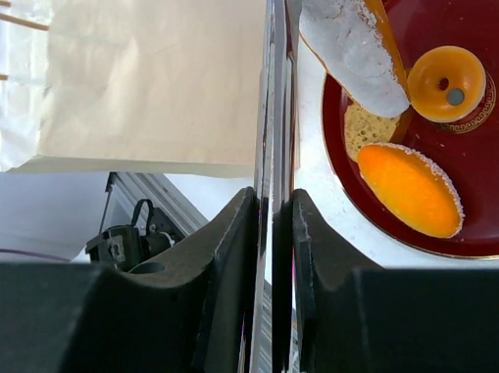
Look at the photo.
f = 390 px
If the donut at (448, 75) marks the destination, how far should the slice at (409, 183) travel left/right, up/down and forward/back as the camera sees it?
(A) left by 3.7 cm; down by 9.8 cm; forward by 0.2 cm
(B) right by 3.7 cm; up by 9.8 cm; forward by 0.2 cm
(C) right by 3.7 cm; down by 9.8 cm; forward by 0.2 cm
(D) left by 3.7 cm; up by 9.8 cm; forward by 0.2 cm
(B) right by 3.7 cm; up by 9.8 cm; forward by 0.2 cm
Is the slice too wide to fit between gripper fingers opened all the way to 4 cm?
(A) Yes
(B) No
(A) Yes
